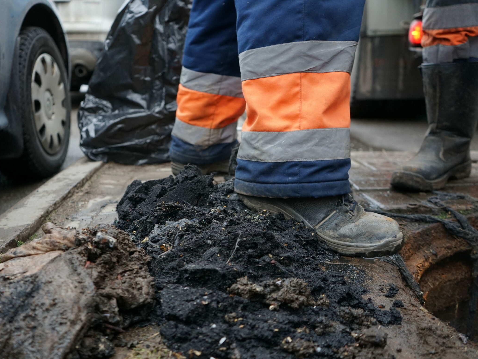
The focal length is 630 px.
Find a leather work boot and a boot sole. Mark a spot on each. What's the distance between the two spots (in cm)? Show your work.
Leather work boot: pixel (337, 223), depth ~ 104.9 cm
Boot sole: pixel (331, 243), depth ~ 104.9 cm
Difference in the image plane ~ 3.5 cm
Depth difference = 104.9 - 104.9 = 0.0 cm
Distance = sqrt(difference in the image plane**2 + depth difference**2) = sqrt(3.5**2 + 0.0**2) = 3.5 cm
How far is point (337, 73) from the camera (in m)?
1.00
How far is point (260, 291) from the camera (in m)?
0.86
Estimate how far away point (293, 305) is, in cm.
84.7
